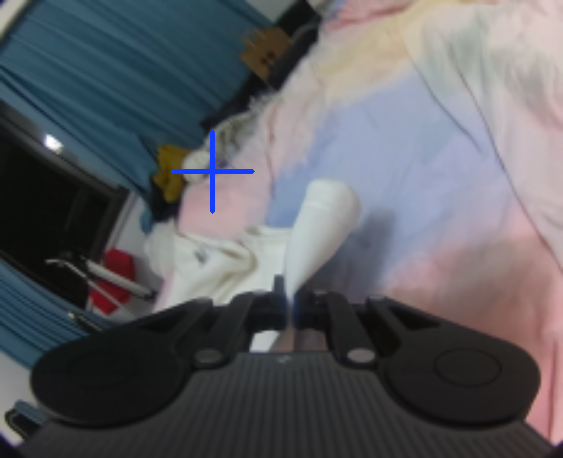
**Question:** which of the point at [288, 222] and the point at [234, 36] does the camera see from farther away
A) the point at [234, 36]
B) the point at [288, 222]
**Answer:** A) the point at [234, 36]

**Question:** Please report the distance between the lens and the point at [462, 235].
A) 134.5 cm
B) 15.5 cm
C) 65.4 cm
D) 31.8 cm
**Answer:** B) 15.5 cm

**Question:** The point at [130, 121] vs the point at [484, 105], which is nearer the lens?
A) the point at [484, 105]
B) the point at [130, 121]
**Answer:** A) the point at [484, 105]

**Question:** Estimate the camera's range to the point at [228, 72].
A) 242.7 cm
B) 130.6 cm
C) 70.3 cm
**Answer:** B) 130.6 cm

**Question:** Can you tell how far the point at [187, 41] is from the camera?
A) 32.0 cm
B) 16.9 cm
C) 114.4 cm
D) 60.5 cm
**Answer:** C) 114.4 cm

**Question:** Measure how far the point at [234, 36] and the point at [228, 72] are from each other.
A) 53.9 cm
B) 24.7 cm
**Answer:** B) 24.7 cm

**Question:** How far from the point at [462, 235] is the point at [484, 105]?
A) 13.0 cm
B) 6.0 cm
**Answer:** A) 13.0 cm

